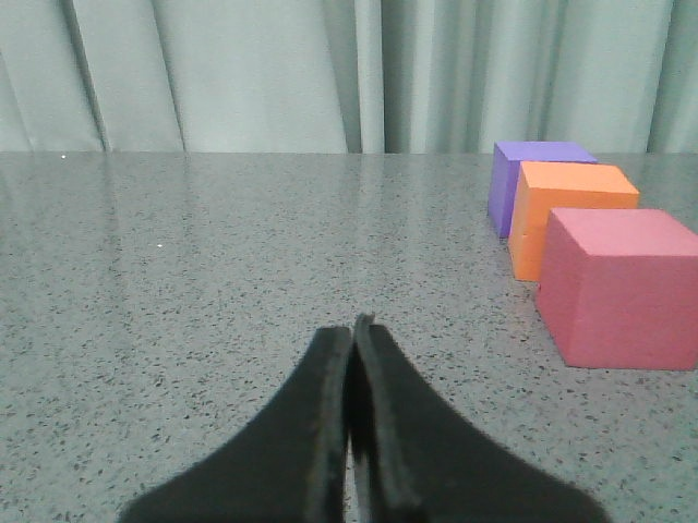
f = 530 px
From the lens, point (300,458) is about 68 millimetres away.
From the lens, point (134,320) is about 296 millimetres away.
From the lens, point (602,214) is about 277 millimetres away.
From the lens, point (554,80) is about 641 millimetres away.
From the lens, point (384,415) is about 80 millimetres away.
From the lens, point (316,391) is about 88 millimetres away.
